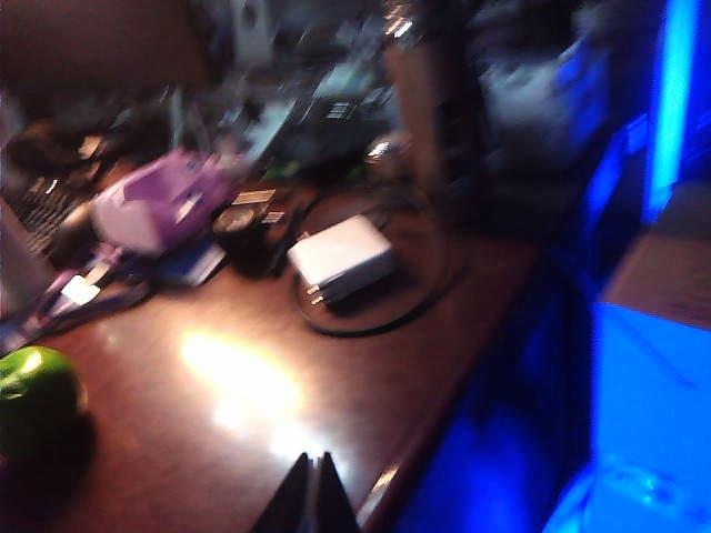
Would a small pan to the left move the black thermos bottle cap near (247, 237) closer to the edge of the picture?
Answer:
No
Imagine wiping the image blank with a sideways stroke beginning at the left border. Does the black thermos bottle cap near (247, 237) vanish ahead of the centre point?
Answer:
Yes
